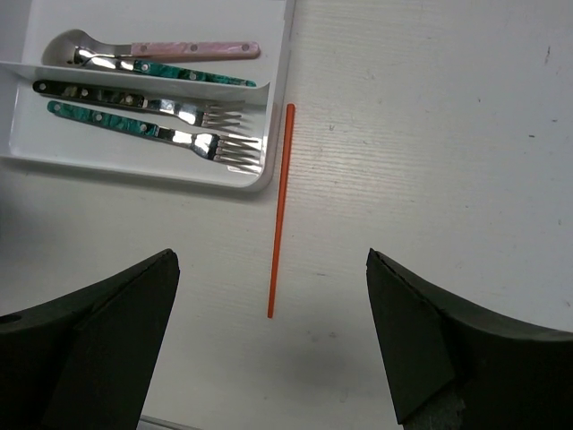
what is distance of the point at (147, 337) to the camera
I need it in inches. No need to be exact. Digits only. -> 5
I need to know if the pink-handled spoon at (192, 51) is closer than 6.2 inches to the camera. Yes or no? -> No
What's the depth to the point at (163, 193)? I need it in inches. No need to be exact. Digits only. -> 13
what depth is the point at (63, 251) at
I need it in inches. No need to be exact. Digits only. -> 13
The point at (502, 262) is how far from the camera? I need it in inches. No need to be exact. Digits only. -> 11
